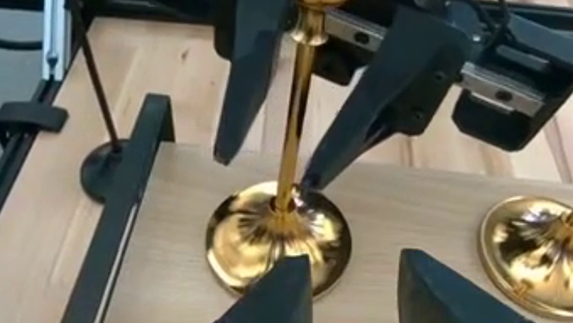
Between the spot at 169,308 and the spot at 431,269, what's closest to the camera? Pretty sure it's the spot at 431,269.
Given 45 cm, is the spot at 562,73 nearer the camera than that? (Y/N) Y
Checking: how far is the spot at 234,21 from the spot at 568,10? The distance is about 56.1 cm.
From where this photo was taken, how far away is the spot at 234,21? Looks like 22.5 cm.
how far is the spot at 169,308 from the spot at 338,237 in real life Estimated: 8.2 cm.
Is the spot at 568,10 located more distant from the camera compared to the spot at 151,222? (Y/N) Y
